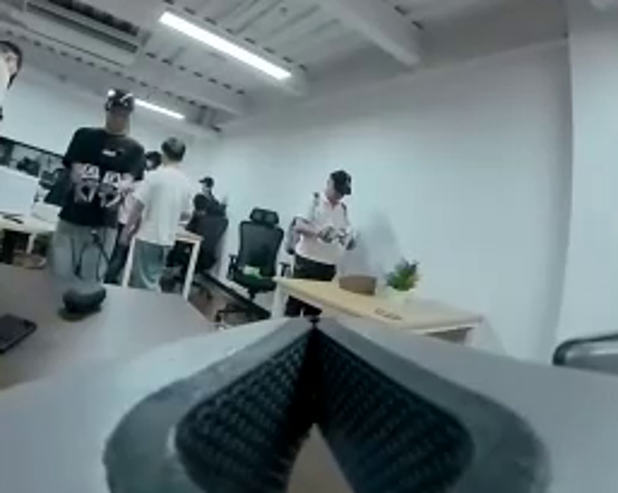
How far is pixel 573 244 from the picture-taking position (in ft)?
5.698

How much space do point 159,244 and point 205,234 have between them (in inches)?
70.47

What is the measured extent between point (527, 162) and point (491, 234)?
1.731 feet

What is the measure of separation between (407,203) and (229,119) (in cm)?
365.9

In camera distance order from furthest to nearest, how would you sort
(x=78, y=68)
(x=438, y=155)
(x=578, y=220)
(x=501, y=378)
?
(x=78, y=68)
(x=438, y=155)
(x=578, y=220)
(x=501, y=378)

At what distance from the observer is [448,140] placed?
8.402 ft

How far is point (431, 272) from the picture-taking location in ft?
8.691

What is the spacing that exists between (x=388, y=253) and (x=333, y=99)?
5.740ft

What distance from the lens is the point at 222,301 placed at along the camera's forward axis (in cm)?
427.6

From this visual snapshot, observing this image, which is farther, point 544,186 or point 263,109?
point 263,109

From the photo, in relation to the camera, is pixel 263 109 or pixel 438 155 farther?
pixel 263 109

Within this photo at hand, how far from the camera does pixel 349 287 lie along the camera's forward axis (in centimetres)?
252.7

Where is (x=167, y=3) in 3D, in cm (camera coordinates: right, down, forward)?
(-142.9, -229.4, 285.4)

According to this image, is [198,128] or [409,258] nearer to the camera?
[409,258]

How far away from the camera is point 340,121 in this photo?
3.467 meters

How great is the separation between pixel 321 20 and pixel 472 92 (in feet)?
4.999

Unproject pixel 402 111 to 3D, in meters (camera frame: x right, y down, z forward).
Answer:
(0.816, -1.120, 2.893)

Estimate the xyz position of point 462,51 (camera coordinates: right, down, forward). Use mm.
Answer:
(1239, -1465, 2429)

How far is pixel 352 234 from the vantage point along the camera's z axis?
3.112 meters

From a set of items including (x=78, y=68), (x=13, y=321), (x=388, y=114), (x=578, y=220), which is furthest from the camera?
(x=78, y=68)

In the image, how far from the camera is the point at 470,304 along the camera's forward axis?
2398 millimetres

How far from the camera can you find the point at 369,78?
3193mm

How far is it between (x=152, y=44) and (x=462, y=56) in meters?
3.668
